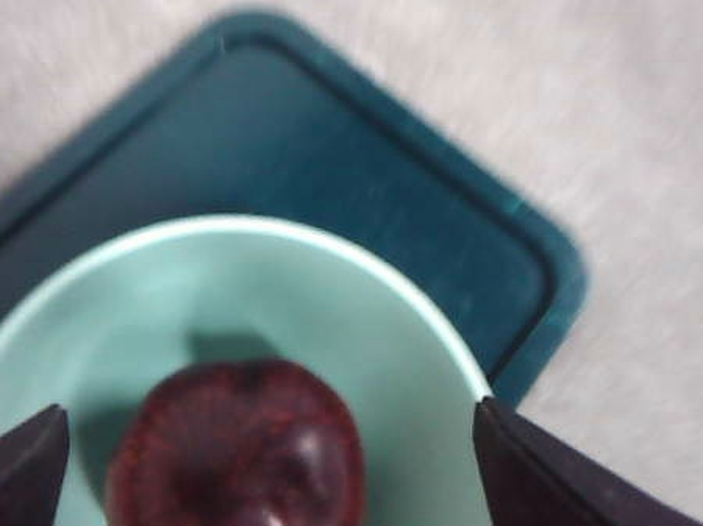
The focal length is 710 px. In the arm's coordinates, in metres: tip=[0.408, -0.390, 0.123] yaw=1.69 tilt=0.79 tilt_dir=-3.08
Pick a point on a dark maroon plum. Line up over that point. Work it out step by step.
Dark maroon plum: at (236, 487)
Going straight down, the gripper lands at: (270, 450)
Error right in the picture ≈ -0.007 m
Error up in the picture ≈ -0.007 m
Picture right, in the arm's axes = (cos(yaw), sin(yaw)) = (cos(1.69), sin(1.69)) = (-0.119, 0.993)
Picture up, in the arm's axes = (-sin(yaw), cos(yaw)) = (-0.993, -0.119)
Move = error right × picture right + error up × picture up = -0.007 × (-0.119, 0.993) + (-0.007) × (-0.993, -0.119) = (0.008, -0.006) m
New position = tip + move = (0.408, -0.390) + (0.008, -0.006) = (0.416, -0.396) m
Distance to move = √(0.008² + (-0.006)²) = 0.010 m
Lined up before the move (within 0.02 m)? 0.010 < 0.02, so yes
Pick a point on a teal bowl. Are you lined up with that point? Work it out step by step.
Teal bowl: at (388, 312)
Going straight down, the gripper lands at: (270, 450)
Error right in the picture ≈ 0.031 m
Error up in the picture ≈ 0.037 m
Picture right, in the arm's axes = (cos(yaw), sin(yaw)) = (cos(1.69), sin(1.69)) = (-0.119, 0.993)
Picture up, in the arm's axes = (-sin(yaw), cos(yaw)) = (-0.993, -0.119)
Move = error right × picture right + error up × picture up = 0.031 × (-0.119, 0.993) + 0.037 × (-0.993, -0.119) = (-0.040, 0.026) m
New position = tip + move = (0.408, -0.390) + (-0.040, 0.026) = (0.368, -0.364) m
Distance to move = √((-0.040)² + 0.026²) = 0.048 m
Lined up (within 0.02 m)? 0.048 ≥ 0.02, so no
